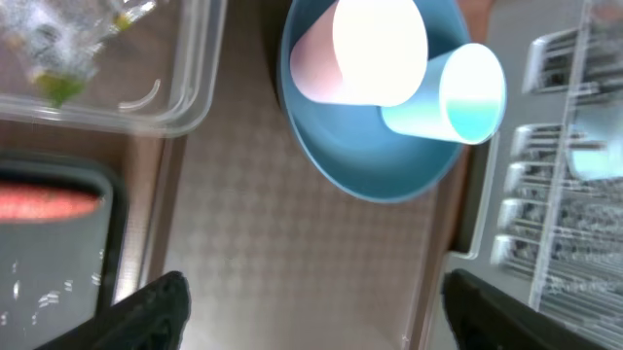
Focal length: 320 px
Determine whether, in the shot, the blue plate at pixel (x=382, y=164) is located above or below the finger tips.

above

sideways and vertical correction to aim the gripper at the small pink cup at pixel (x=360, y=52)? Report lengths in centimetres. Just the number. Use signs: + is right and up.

[+2.9, +5.5]

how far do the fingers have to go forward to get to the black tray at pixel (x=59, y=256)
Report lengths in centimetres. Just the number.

8.2

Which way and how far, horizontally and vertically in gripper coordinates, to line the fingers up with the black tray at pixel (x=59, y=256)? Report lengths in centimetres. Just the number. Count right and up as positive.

[-15.8, -5.9]

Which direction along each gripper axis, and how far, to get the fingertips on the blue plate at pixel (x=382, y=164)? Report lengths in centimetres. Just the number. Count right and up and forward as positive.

[+6.5, -5.1, +20.5]

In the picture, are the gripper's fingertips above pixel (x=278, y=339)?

yes

